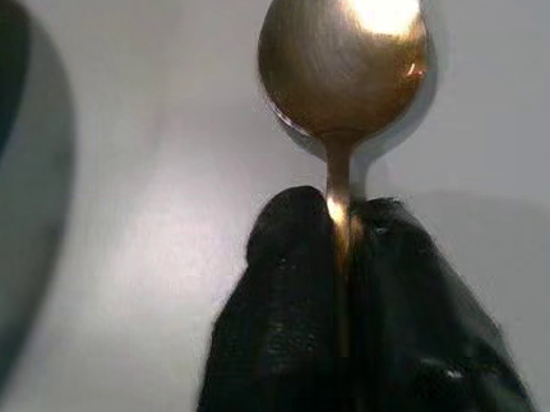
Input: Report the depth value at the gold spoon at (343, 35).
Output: About 10.8 centimetres
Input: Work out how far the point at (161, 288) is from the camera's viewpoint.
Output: About 11.0 centimetres
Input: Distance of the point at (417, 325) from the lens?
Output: About 6.2 centimetres
